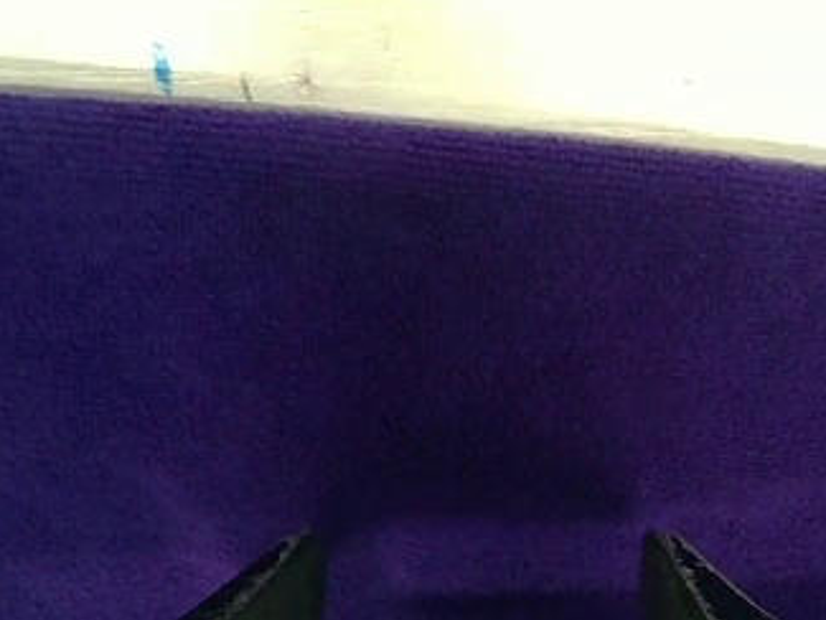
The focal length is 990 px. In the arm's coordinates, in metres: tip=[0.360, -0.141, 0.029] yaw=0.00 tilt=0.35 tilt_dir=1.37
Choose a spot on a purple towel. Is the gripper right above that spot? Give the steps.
Purple towel: pixel (62, 351)
Where the gripper would land: (482, 506)
Error right in the picture ≈ -0.058 m
Error up in the picture ≈ 0.030 m
Picture right, in the arm's axes = (cos(yaw), sin(yaw)) = (cos(0.00), sin(0.00)) = (1.000, 0.000)
Picture up, in the arm's axes = (-sin(yaw), cos(yaw)) = (0.000, 1.000)
Move = error right × picture right + error up × picture up = -0.058 × (1.000, 0.000) + 0.030 × (0.000, 1.000) = (-0.058, 0.030) m
New position = tip + move = (0.360, -0.141) + (-0.058, 0.030) = (0.302, -0.111) m
Length of the move = √((-0.058)² + 0.030²) = 0.065 m
Lined up (within 0.02 m)? 0.065 ≥ 0.02, so no
